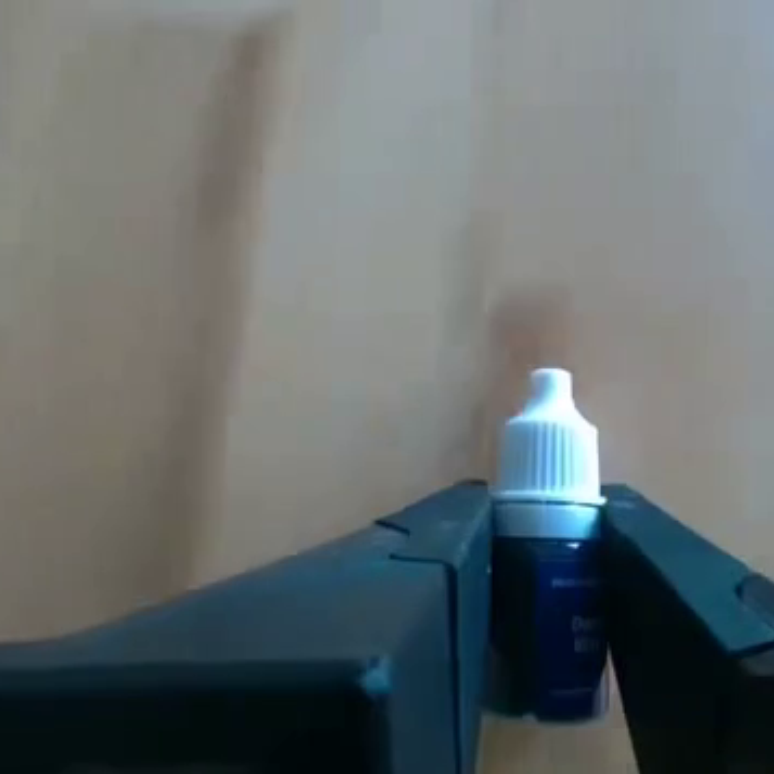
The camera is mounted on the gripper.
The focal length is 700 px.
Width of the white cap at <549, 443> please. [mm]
13 mm.
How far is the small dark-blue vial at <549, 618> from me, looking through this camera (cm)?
9 cm.
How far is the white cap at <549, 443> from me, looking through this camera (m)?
0.09 m.
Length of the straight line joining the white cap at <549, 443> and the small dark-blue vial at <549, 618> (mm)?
23 mm.
